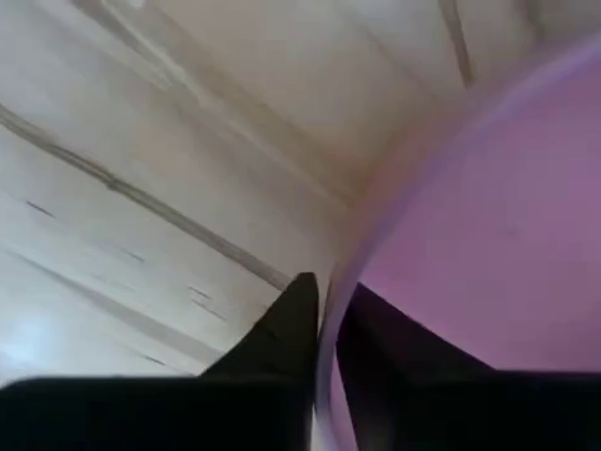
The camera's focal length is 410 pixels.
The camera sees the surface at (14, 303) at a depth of 151 mm.
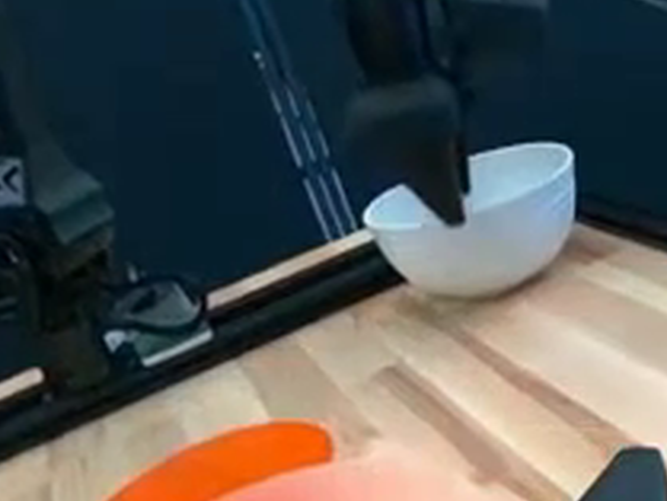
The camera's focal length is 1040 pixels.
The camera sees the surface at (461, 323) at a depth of 684 mm.
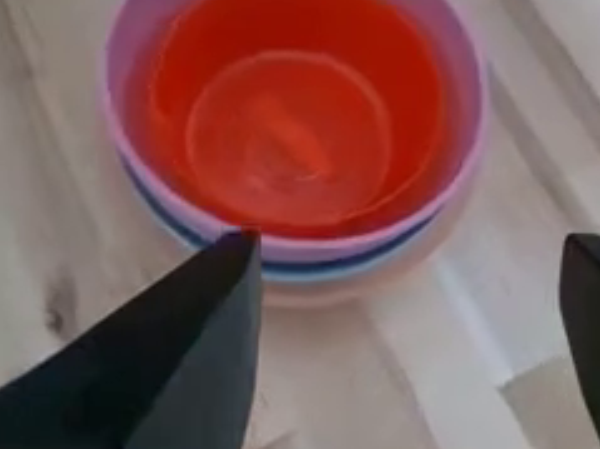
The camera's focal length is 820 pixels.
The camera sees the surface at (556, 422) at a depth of 384 mm.
